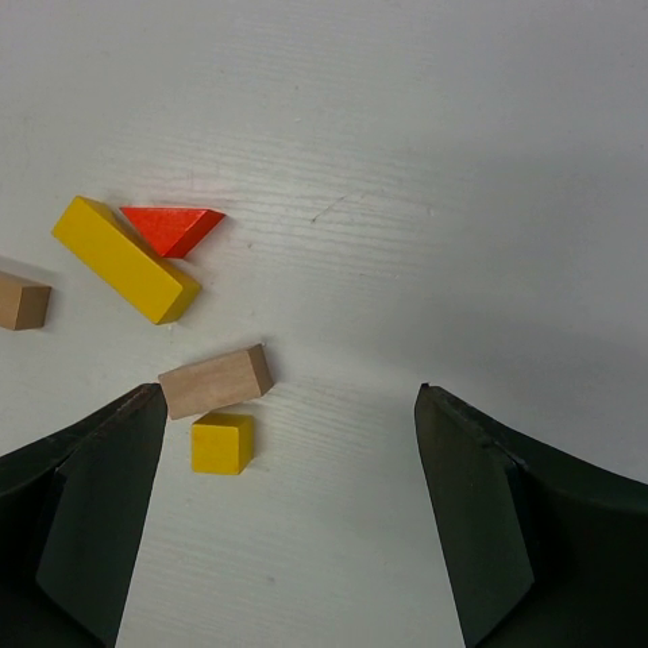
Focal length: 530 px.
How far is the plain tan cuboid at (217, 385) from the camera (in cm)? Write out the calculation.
Physical span: about 2.4 cm
Edges: (210, 360), (223, 406)
Apparent span = sqrt((223 - 210)^2 + (406 - 360)^2) = 48 px
Depth = focal length * physical span / apparent span = 530 * 2.4 / 48 = 26.5 cm
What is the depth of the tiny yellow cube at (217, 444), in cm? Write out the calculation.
Physical span: about 3.1 cm
Edges: (192, 444), (253, 444)
Apparent span = 253 - 192 = 61 px
Depth = focal length * physical span / apparent span = 530 * 3.1 / 61 = 26.9 cm
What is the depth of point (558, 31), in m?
0.239
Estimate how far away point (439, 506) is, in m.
0.123
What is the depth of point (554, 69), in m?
0.241
